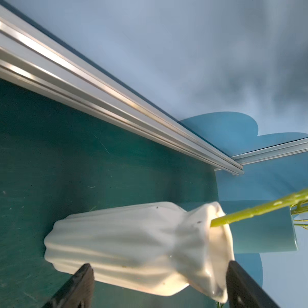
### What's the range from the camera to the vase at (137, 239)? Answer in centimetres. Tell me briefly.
The camera is separated from the vase at (137, 239) by 10.8 cm.

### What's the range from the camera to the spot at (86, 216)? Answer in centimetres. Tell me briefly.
The camera is separated from the spot at (86, 216) by 16.2 cm.

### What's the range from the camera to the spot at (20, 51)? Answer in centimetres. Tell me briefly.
The camera is separated from the spot at (20, 51) by 13.0 cm.

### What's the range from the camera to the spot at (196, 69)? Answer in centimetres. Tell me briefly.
The camera is separated from the spot at (196, 69) by 22.0 cm.

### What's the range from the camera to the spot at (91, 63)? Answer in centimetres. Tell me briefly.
The camera is separated from the spot at (91, 63) by 19.8 cm.

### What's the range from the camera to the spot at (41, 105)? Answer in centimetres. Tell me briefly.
The camera is separated from the spot at (41, 105) by 20.6 cm.

